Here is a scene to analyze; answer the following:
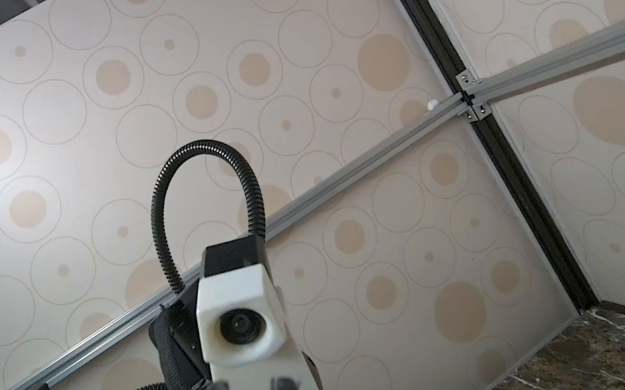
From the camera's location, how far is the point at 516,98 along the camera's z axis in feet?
2.576

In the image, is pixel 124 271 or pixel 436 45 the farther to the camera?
pixel 436 45

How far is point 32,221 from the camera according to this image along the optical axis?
654 millimetres

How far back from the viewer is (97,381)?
0.683 m

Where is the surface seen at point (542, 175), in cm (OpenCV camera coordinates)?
(40.8, -3.8, 83.4)

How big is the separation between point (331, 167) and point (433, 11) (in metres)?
0.338

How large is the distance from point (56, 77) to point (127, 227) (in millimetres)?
269

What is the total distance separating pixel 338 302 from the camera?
2.615 feet

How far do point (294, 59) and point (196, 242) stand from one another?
360mm

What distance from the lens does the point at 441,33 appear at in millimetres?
826

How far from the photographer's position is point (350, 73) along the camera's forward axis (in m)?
0.809

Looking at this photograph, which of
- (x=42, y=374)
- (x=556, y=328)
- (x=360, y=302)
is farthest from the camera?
(x=556, y=328)

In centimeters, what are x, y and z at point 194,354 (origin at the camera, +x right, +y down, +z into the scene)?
(-7.6, 9.4, 27.0)

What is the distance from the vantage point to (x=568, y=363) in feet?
2.529

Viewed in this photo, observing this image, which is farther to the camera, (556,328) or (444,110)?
(556,328)

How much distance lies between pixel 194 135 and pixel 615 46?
60.4cm

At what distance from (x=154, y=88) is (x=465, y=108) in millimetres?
576

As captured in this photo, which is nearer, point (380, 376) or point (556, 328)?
point (380, 376)

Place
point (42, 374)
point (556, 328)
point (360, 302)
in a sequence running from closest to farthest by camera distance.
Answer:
point (42, 374)
point (360, 302)
point (556, 328)

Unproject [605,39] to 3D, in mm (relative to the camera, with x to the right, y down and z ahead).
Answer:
(354, -182, 564)

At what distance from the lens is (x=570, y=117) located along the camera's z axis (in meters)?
0.717

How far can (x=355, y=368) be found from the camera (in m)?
0.804

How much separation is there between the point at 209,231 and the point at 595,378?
2.052 feet
